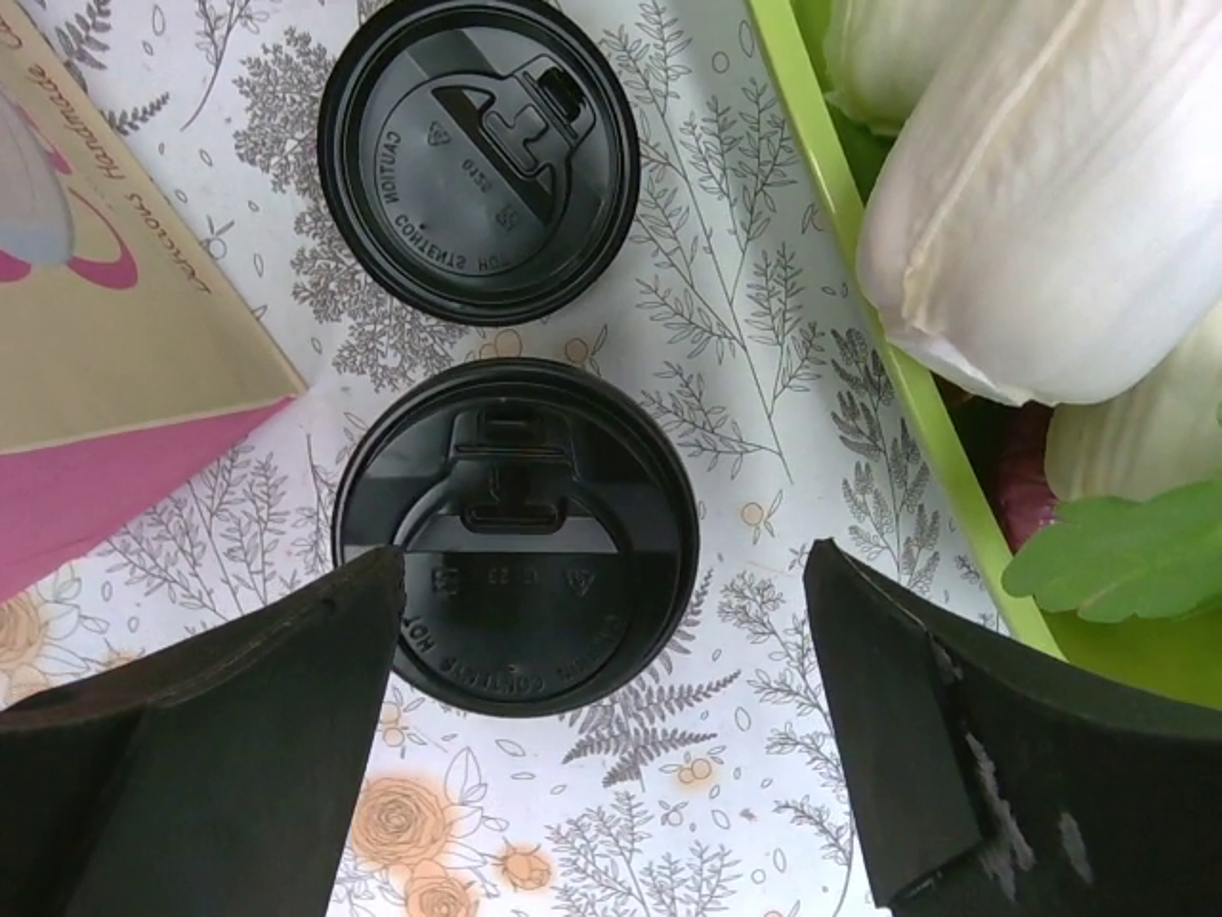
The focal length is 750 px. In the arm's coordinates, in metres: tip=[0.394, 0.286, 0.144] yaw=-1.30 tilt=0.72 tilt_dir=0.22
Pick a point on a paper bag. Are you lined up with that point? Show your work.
Paper bag: pixel (138, 367)
Where the gripper would land if it went straight down: (602, 533)
Gap right in the image ~ -0.113 m
Gap up in the image ~ 0.038 m
Image right, in the arm's axes = (cos(yaw), sin(yaw)) = (cos(-1.30), sin(-1.30)) = (0.267, -0.964)
Image up, in the arm's axes = (-sin(yaw), cos(yaw)) = (0.964, 0.267)
Move = gap right * image right + gap up * image up = -0.113 * (0.267, -0.964) + 0.038 * (0.964, 0.267) = (0.006, 0.119) m
New position = tip + move = (0.394, 0.286) + (0.006, 0.119) = (0.400, 0.405) m
Distance to move = sqrt(0.006**2 + 0.119**2) = 0.119 m
Lined up (within 0.02 m)? 0.119 >= 0.02, so no
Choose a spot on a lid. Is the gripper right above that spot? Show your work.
Lid: pixel (482, 153)
Where the gripper would land if it went straight down: (602, 533)
Gap right in the image ~ -0.036 m
Gap up in the image ~ 0.100 m
Image right, in the arm's axes = (cos(yaw), sin(yaw)) = (cos(-1.30), sin(-1.30)) = (0.267, -0.964)
Image up, in the arm's axes = (-sin(yaw), cos(yaw)) = (0.964, 0.267)
Move = gap right * image right + gap up * image up = -0.036 * (0.267, -0.964) + 0.100 * (0.964, 0.267) = (0.087, 0.061) m
New position = tip + move = (0.394, 0.286) + (0.087, 0.061) = (0.481, 0.347) m
Distance to move = sqrt(0.087**2 + 0.061**2) = 0.106 m
Lined up (within 0.02 m)? 0.106 >= 0.02, so no
